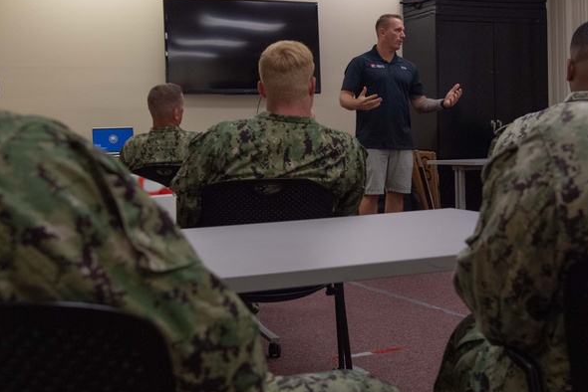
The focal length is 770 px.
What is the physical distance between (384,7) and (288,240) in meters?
5.87

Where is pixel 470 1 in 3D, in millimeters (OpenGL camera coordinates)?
(1566, 1725, -6661)

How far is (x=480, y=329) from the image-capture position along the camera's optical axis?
104 centimetres

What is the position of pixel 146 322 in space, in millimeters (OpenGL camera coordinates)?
(-134, -115, -706)

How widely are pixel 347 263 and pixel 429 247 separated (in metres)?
0.24

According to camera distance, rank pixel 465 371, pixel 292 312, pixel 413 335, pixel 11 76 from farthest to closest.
pixel 11 76, pixel 292 312, pixel 413 335, pixel 465 371

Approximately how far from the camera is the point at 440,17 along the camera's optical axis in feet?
21.6

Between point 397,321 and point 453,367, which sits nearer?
point 453,367

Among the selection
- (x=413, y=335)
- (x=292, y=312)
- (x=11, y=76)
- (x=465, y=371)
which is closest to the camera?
(x=465, y=371)

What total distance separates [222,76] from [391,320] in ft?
12.0

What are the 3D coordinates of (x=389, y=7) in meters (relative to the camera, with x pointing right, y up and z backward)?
(0.90, 1.78, -7.12)

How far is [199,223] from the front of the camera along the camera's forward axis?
2350 mm

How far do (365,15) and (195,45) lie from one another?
163 cm

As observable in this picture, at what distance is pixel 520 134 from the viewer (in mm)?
2101

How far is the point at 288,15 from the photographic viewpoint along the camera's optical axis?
6.73 meters

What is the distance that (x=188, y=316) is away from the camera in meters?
0.77

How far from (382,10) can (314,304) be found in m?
3.96

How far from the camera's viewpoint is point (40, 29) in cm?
618

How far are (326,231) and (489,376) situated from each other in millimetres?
637

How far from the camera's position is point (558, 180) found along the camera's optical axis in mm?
906

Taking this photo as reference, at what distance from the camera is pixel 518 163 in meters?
0.96

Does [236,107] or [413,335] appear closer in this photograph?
[413,335]

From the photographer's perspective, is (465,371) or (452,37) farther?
(452,37)
